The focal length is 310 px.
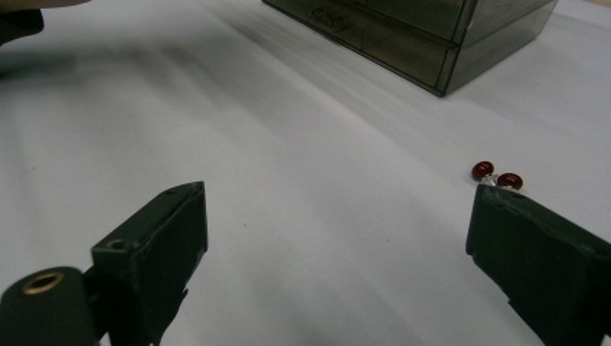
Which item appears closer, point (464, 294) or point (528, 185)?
point (464, 294)

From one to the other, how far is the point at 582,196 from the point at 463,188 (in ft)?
0.193

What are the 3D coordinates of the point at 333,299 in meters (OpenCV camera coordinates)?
(0.012, 0.054, 0.133)

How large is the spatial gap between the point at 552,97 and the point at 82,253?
30.0 centimetres

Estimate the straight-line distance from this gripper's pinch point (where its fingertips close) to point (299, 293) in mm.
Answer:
53

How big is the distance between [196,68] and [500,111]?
0.757ft

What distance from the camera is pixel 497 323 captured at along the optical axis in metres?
0.123

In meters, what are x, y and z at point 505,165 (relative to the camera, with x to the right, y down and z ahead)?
(0.113, -0.004, 0.176)

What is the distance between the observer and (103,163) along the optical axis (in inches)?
7.65

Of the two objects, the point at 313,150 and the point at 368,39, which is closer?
the point at 313,150

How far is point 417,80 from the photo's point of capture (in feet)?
0.734

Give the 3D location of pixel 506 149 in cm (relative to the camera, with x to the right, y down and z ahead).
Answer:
(11.9, -1.4, 18.3)

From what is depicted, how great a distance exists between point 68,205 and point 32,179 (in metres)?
0.039

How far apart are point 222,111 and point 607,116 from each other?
0.826 feet

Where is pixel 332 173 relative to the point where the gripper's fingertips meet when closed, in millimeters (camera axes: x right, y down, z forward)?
(7, -6, 66)

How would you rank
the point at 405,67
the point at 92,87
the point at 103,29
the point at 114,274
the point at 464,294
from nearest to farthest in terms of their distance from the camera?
the point at 114,274, the point at 464,294, the point at 405,67, the point at 92,87, the point at 103,29

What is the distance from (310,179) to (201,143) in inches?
3.04

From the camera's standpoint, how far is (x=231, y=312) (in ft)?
0.434

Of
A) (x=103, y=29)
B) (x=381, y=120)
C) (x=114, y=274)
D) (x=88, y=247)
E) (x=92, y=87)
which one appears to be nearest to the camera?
(x=114, y=274)

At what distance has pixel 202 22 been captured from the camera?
1.038 ft

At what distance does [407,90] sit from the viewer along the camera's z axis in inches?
8.83

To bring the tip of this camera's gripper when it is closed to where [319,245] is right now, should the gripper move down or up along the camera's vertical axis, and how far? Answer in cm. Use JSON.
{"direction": "down", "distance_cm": 2.8}

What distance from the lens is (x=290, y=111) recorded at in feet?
0.708

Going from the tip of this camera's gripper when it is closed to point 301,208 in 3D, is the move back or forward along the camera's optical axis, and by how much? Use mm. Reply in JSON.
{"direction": "forward", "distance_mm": 52}

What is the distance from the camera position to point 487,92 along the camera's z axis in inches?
8.61

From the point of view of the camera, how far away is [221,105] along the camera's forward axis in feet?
0.739
